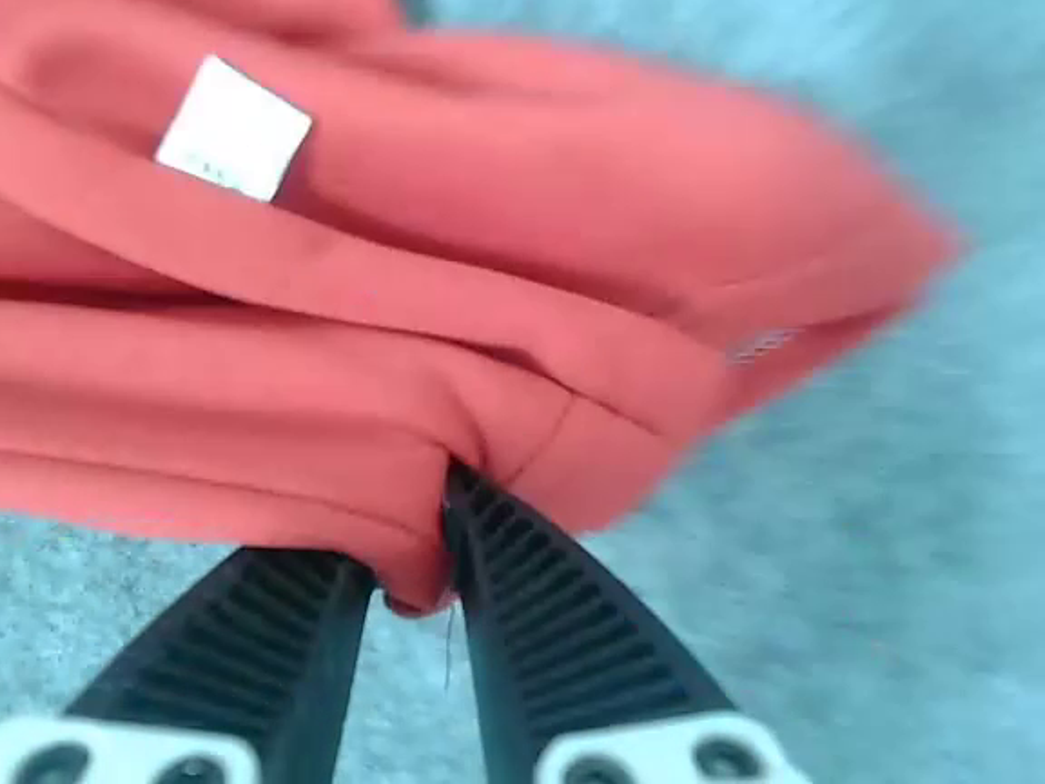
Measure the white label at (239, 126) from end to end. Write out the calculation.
Actual size ≈ 1.6 cm
Opposite edges: (212, 182), (260, 86)
Size in the image = sqrt((260 - 212)^2 + (182 - 86)^2) = 107 px
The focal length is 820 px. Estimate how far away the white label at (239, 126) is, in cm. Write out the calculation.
Depth = focal length * actual size / size in the image = 820 * 1.6 / 107 = 12.3 cm
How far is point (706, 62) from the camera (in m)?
0.141
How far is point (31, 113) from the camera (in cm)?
11.9
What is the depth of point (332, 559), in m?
0.109
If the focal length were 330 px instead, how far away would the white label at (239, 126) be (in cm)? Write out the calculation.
Depth = focal length * actual size / size in the image = 330 * 1.6 / 107 = 4.9 cm
